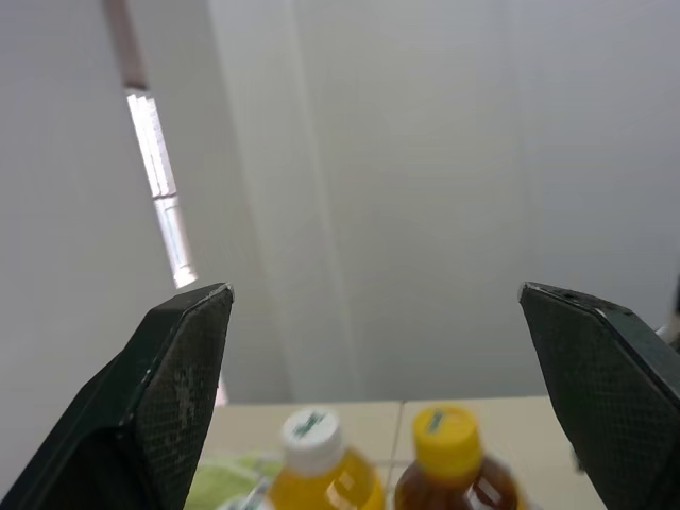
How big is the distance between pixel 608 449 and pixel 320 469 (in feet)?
0.489

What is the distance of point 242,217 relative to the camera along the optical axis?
854mm

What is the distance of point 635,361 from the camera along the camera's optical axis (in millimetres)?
63

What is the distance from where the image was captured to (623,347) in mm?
66

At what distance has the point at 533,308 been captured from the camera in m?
0.095

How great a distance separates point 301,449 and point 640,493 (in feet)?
0.487

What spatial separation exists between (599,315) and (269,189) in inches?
32.78

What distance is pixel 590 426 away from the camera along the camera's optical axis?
7.4cm

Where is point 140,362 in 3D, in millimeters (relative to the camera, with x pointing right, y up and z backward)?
(-30, -16, -63)

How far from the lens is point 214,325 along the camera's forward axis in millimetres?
86

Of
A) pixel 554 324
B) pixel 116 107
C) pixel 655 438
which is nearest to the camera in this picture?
pixel 655 438

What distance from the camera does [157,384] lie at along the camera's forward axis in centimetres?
6.2

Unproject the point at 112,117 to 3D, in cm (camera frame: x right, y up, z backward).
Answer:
(-44.1, 26.6, -80.5)

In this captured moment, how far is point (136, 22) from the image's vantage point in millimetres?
836

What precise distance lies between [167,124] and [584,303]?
92.0 centimetres

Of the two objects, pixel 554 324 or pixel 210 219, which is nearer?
pixel 554 324

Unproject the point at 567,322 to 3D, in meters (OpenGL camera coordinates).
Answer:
(0.044, -0.013, -0.080)

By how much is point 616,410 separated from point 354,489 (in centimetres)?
15.4

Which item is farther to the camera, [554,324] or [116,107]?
[116,107]

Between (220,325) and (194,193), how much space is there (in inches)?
33.13

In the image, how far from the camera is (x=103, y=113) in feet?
2.603

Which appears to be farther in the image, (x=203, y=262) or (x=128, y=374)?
(x=203, y=262)

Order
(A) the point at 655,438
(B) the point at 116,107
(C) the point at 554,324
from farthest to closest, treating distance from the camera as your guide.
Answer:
(B) the point at 116,107 > (C) the point at 554,324 > (A) the point at 655,438
